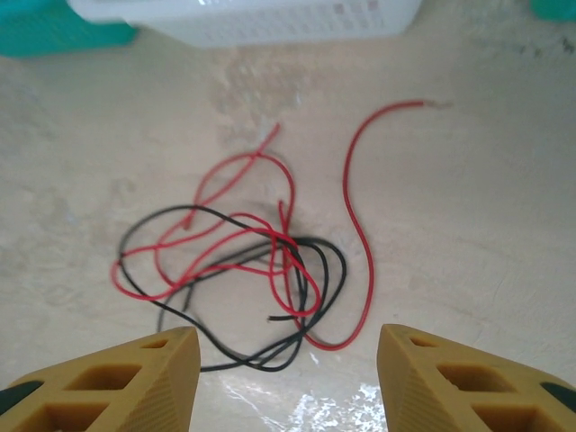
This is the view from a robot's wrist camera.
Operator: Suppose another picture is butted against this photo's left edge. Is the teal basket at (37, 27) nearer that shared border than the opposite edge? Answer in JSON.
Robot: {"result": "yes"}
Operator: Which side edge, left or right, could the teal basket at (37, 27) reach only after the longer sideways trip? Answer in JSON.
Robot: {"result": "right"}
